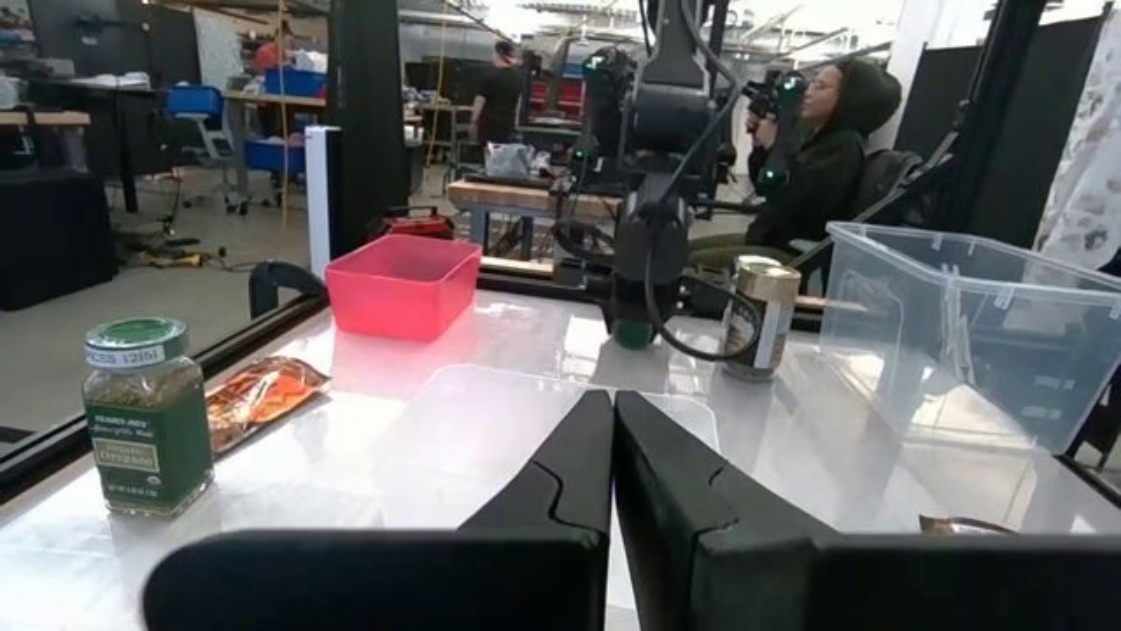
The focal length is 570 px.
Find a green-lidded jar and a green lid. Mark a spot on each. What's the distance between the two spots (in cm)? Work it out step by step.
Green-lidded jar: at (142, 393), depth ≈ 29.8 cm
Green lid: at (133, 342), depth ≈ 29.0 cm
Offset across the image ≈ 2.7 cm
Depth offset = 29.8 − 29.0 = 0.8 cm
Distance = √(offset across the image² + depth offset²) = √(2.7² + 0.8²) = 2.8 cm
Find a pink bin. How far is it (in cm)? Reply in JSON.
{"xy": [391, 300], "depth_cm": 57.9}
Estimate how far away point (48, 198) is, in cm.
268.2
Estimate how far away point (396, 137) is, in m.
3.26
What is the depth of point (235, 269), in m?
3.43
